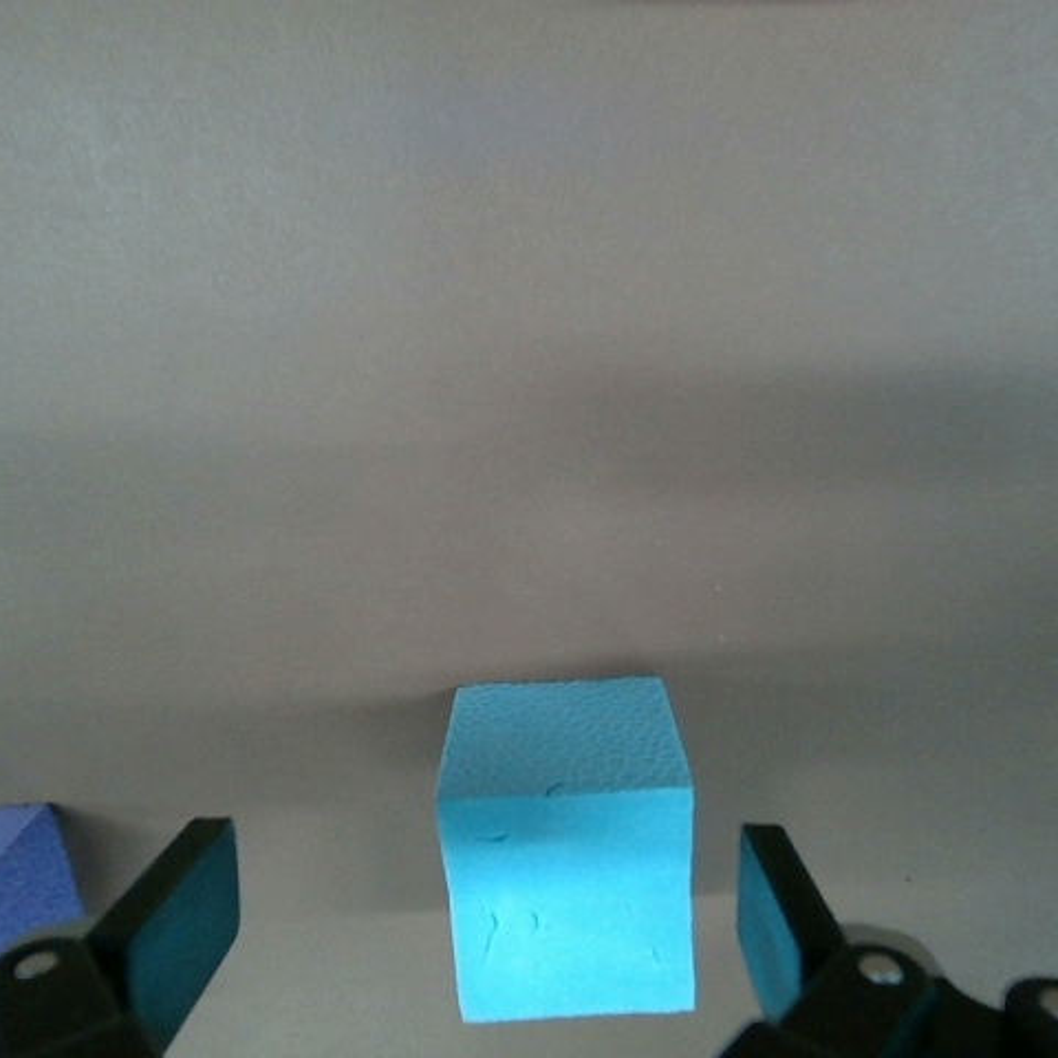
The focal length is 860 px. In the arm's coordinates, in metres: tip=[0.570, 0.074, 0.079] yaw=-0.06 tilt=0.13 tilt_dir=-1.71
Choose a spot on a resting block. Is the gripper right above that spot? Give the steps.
Resting block: pixel (563, 776)
Spot straight below the gripper: (514, 669)
Gap right in the image ~ 0.012 m
Gap up in the image ~ -0.006 m
Image right, in the arm's axes = (cos(yaw), sin(yaw)) = (cos(-0.06), sin(-0.06)) = (0.998, -0.060)
Image up, in the arm's axes = (-sin(yaw), cos(yaw)) = (0.060, 0.998)
Move = gap right * image right + gap up * image up = 0.012 * (0.998, -0.060) + (-0.006) * (0.060, 0.998) = (0.012, -0.007) m
Goal = tip + move = (0.570, 0.074) + (0.012, -0.007) = (0.582, 0.067) m
Distance to move = sqrt(0.012**2 + (-0.007)**2) = 0.014 m
Lined up (within 0.02 m)? 0.014 < 0.02, so yes
